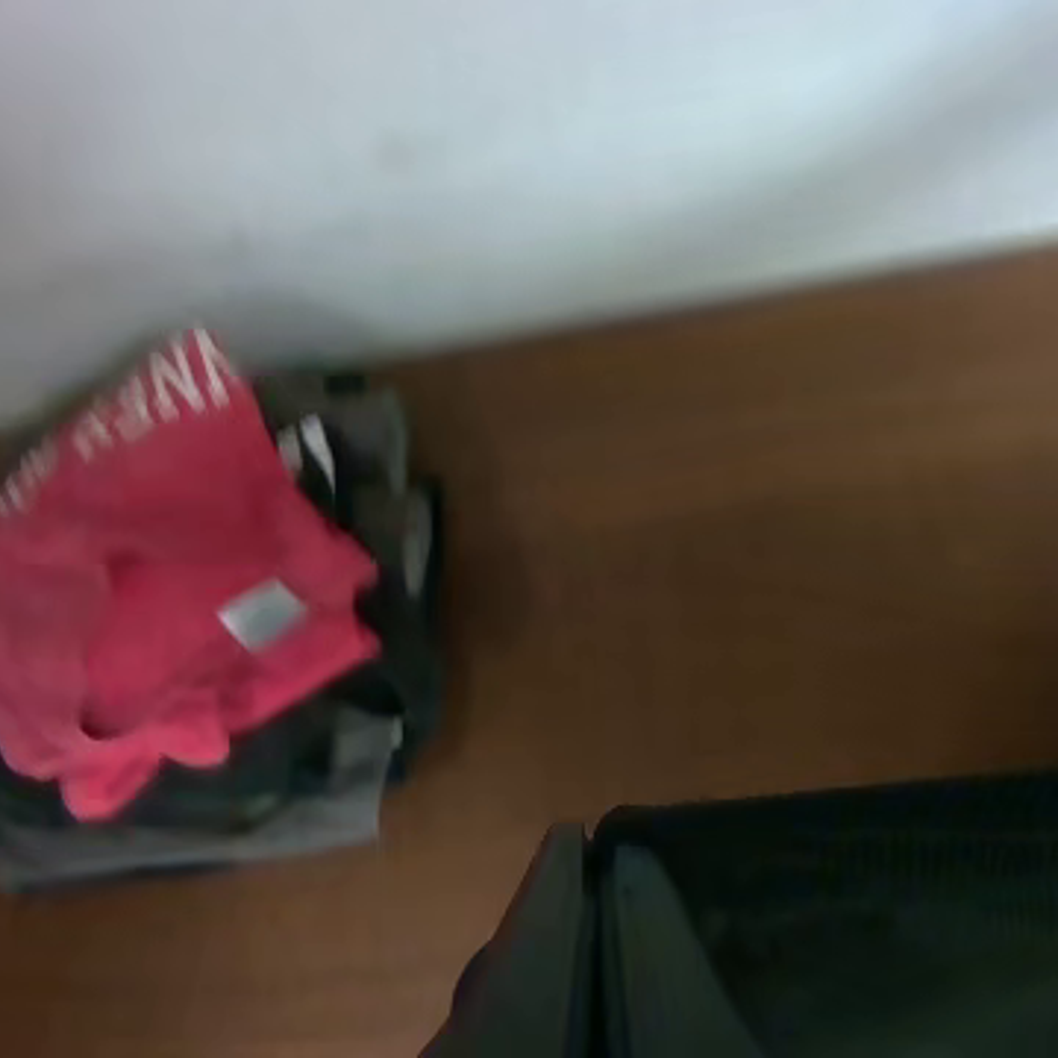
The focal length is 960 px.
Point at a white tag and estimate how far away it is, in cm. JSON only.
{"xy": [263, 612], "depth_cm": 47.2}
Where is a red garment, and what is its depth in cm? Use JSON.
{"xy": [119, 650], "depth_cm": 44.9}
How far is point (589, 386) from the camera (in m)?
0.63
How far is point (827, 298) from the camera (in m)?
0.63
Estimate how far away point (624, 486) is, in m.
0.60
